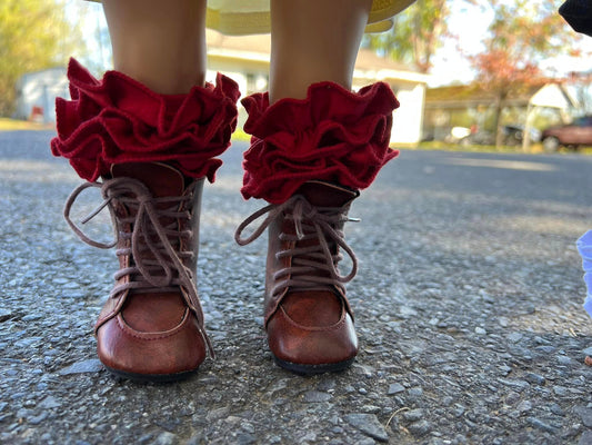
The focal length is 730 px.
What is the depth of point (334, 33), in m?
0.276
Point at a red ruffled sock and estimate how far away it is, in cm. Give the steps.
Pixel: (142, 124)
Opposite edges: (58, 121), (233, 126)
Size in pixels = √((233 - 58)² + (126 - 121)²) = 175 px
Actual size ≈ 6.2 cm
Depth = focal length · actual size / size in pixels = 730 · 6.2 / 175 = 25.9 cm
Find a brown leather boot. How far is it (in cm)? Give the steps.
Pixel: (151, 274)
Opposite edges: (147, 165), (156, 381)
Size in pixels = √((156 - 147)² + (381 - 165)²) = 216 px
Actual size ≈ 7.9 cm
Depth = focal length · actual size / size in pixels = 730 · 7.9 / 216 = 26.7 cm
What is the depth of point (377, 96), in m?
0.270
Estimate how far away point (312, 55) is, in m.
0.277
